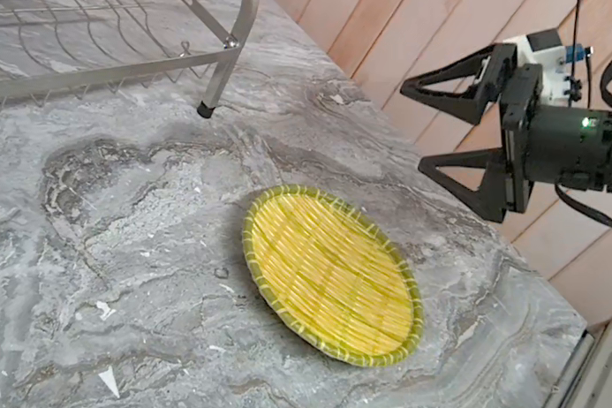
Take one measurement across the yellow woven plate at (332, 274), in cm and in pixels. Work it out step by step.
Physical span ≈ 17.8 cm
Edges: (255, 198), (409, 353)
Span in pixels = √((409 − 255)² + (353 − 198)²) = 218 px
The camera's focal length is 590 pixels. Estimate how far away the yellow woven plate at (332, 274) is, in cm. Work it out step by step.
Distance from the camera = focal length × physical span / span in pixels = 590 × 17.8 / 218 = 48.2 cm
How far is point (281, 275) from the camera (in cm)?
48.1
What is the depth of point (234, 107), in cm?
63.2
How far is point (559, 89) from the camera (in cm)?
46.2
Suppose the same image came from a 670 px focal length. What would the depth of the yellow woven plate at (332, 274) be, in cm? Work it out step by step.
Distance from the camera = focal length × physical span / span in pixels = 670 × 17.8 / 218 = 54.7 cm
